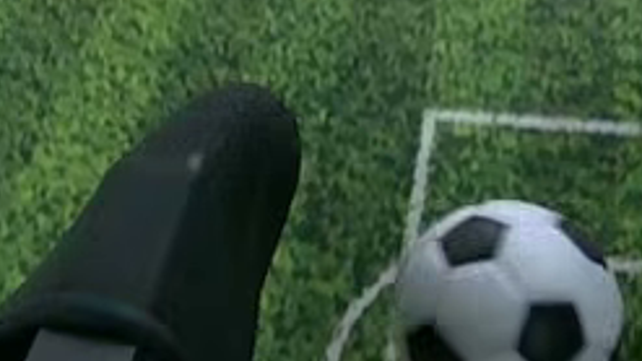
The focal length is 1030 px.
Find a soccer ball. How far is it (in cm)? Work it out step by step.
Pixel: (508, 297)
Endpoints: (399, 326), (618, 301)
Span in pixels = sqrt((618 - 399)**2 + (326 - 301)**2) = 220 px
Actual span ~ 2.1 cm
Depth = focal length * actual span / span in pixels = 1030 * 2.1 / 220 = 9.8 cm
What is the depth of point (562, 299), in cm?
9.6
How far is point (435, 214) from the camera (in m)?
0.12
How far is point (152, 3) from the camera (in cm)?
15.0
